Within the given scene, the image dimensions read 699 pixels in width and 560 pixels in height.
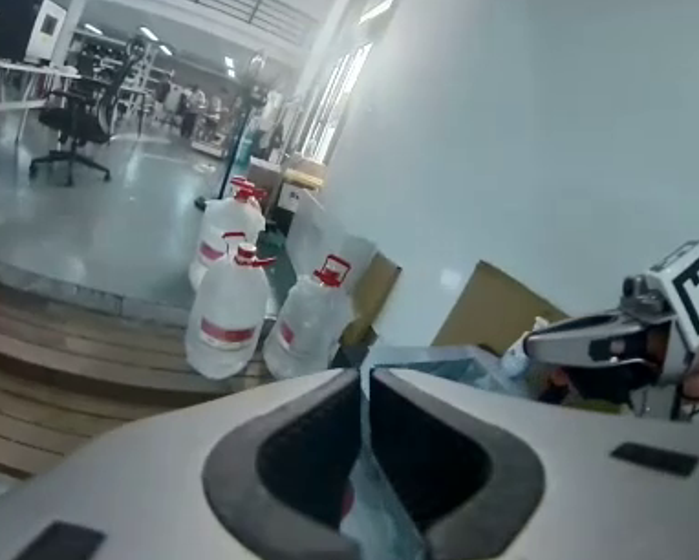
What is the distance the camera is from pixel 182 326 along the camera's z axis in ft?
3.937

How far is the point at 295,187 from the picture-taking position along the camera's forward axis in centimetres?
224.5

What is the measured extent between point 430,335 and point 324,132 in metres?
3.252

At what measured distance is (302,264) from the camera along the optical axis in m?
1.853

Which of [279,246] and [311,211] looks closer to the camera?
[311,211]

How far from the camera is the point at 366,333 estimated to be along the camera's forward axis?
1.408 meters

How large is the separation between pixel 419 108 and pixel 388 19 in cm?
226.8

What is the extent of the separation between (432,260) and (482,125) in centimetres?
60.8

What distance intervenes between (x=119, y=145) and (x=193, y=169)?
3.626 feet

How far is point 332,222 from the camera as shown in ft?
4.983

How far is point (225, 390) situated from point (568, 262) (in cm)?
125.7

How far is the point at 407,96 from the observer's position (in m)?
1.420

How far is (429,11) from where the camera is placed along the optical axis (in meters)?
1.292

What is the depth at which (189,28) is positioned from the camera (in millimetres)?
3800

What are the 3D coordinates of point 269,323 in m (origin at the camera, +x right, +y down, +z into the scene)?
(-0.401, 0.224, 1.397)

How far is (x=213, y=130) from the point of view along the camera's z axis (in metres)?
4.613

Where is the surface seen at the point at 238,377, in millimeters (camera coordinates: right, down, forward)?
(-458, 418, 1121)

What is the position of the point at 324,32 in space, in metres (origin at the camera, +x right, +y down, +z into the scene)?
(-0.541, -4.829, 4.105)

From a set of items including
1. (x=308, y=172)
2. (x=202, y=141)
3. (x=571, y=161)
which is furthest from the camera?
(x=202, y=141)

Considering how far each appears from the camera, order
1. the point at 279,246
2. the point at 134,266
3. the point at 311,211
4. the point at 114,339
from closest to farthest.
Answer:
the point at 114,339 < the point at 134,266 < the point at 311,211 < the point at 279,246

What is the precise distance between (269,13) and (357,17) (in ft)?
7.640

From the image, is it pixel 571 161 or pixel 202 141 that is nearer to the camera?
pixel 571 161

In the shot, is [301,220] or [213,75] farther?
[213,75]
